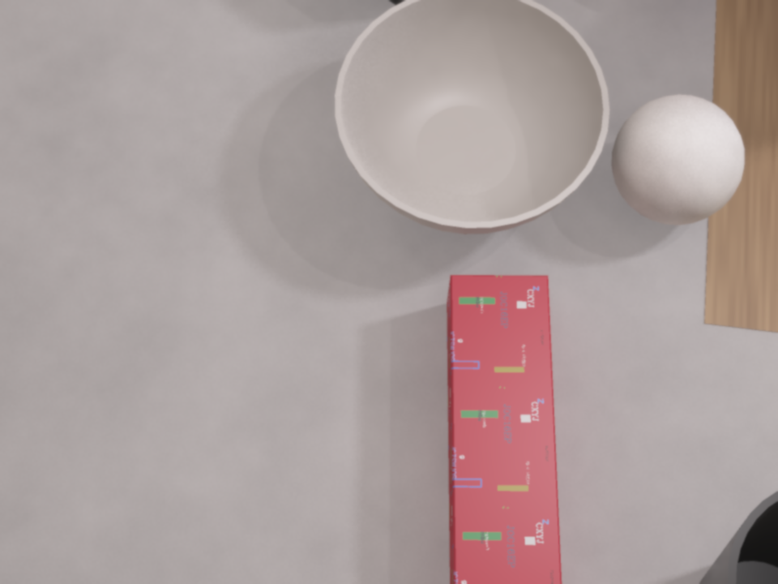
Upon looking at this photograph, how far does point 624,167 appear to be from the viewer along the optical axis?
0.56m

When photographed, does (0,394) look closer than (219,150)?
Yes

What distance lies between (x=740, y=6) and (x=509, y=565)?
33.7 centimetres

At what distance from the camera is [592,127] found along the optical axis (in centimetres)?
57.7

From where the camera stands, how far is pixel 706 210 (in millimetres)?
562

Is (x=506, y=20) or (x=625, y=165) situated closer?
(x=625, y=165)

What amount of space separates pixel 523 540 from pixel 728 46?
0.978 feet

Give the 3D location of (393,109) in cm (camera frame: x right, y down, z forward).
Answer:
(0.2, -9.4, 61.1)

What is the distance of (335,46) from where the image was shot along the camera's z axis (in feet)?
2.09

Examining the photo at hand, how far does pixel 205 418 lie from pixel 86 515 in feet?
0.23

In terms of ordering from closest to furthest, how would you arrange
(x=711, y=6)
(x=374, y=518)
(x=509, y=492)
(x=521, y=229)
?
(x=509, y=492) → (x=374, y=518) → (x=521, y=229) → (x=711, y=6)

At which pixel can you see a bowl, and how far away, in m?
(472, 112), 0.618 m

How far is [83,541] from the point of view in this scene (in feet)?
1.78

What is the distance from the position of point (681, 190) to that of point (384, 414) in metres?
0.17

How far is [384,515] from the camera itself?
54.7 centimetres

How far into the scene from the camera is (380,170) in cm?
59.1

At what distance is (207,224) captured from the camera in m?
0.60

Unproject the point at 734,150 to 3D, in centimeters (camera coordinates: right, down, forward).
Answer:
(16.1, -6.6, 55.4)
